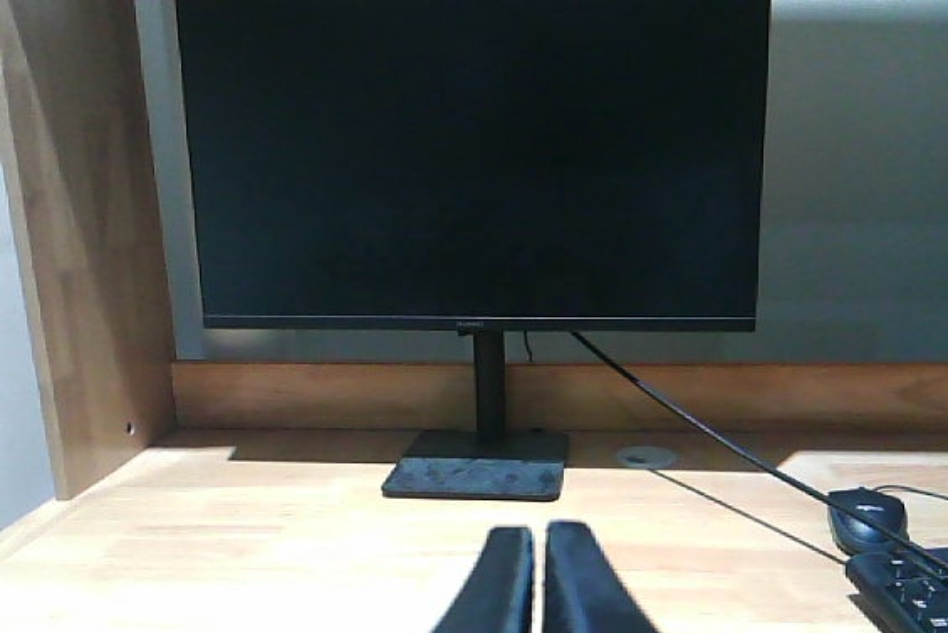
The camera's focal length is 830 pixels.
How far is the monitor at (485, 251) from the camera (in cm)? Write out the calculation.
Physical size ≈ 52.3 cm
Edges: (197, 251), (757, 251)
Apparent size = 757 − 197 = 560 px
Distance = focal length × physical size ÷ apparent size = 830 × 52.3 ÷ 560 = 77.5 cm
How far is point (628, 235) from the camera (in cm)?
77.0
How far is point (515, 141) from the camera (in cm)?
75.9
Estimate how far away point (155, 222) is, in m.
0.92
